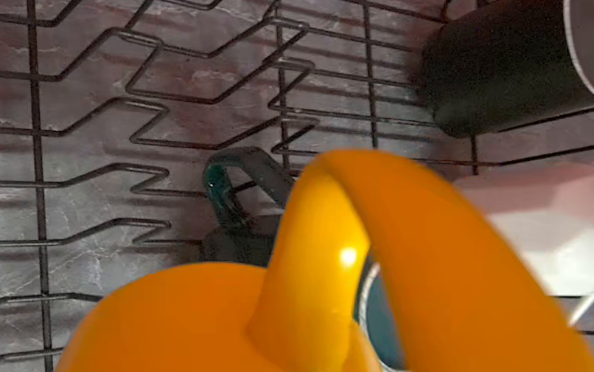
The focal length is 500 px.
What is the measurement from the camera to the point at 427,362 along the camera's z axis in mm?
47

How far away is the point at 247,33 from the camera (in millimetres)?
338

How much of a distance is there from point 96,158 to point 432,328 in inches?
10.00

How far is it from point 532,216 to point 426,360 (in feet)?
1.039

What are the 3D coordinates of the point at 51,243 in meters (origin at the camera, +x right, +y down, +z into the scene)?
(-0.131, 0.029, 0.245)

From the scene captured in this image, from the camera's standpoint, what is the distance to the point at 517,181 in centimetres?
36.0

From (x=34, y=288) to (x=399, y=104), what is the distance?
0.987ft

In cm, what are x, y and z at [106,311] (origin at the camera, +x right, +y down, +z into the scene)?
(-3.6, 2.2, 8.8)

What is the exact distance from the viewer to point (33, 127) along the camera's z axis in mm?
249

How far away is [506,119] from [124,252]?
0.274 meters

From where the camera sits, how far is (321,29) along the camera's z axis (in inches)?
14.69

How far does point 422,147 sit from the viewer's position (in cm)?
43.0

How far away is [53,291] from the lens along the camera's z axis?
24.3cm

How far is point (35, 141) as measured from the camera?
9.75 inches

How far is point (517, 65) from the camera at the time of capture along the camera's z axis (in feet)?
1.141

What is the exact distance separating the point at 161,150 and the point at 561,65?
237mm

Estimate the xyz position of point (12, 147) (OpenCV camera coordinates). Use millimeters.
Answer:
(-149, -19, 243)

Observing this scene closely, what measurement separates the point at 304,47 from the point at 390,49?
0.277 feet
